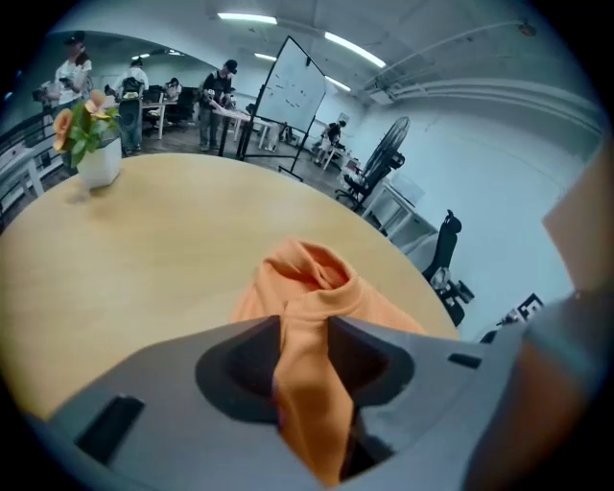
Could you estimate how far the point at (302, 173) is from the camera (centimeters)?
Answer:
The camera sees the point at (302, 173) at a depth of 286.9 cm.
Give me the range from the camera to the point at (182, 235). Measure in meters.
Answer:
From the lens, the point at (182, 235) is about 0.140 m away.
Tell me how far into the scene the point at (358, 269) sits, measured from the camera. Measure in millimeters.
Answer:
Measured from the camera, the point at (358, 269) is 224 mm away.
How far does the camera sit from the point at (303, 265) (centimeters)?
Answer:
The estimated depth of the point at (303, 265) from the camera is 15.1 cm.
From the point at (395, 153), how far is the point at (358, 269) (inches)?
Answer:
Measured in 3D, the distance from the point at (395, 153) to the point at (358, 269) is 57.7 in.
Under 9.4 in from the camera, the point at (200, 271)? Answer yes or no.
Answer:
yes
